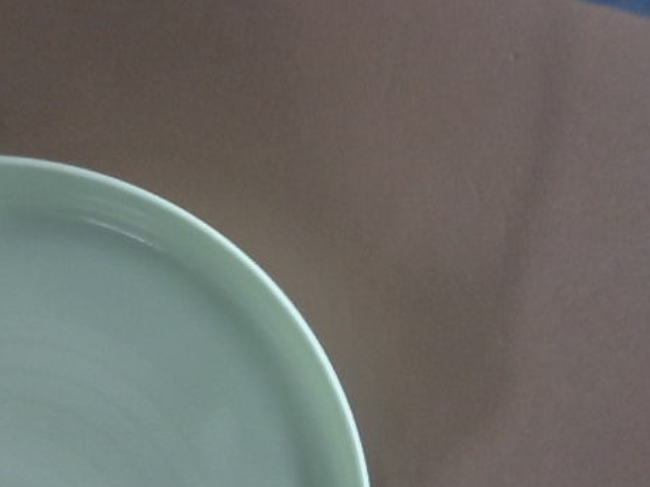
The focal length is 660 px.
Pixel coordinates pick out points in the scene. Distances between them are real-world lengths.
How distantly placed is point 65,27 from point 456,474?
14.7cm

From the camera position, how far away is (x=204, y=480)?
0.162 meters

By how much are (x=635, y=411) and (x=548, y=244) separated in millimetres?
47

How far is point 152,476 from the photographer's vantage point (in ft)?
0.532

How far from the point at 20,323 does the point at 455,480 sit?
0.113 metres

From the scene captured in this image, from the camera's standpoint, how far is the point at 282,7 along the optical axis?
158 millimetres

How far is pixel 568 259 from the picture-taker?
163 mm

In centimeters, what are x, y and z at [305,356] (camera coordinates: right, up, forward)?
(-0.5, -2.7, 15.9)

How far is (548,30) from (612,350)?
8.0 centimetres

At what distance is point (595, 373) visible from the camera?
165mm

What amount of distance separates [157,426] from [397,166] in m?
0.086

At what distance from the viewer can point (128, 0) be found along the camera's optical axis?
0.159 m

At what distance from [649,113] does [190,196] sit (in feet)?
0.374

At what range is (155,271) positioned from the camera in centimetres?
15.9

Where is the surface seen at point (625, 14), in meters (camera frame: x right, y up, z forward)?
(0.073, 0.055, 0.159)

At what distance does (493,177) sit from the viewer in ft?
0.528

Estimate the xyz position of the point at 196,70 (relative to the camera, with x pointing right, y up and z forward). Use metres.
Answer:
(-0.032, 0.043, 0.160)

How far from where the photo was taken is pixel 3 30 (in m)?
0.159
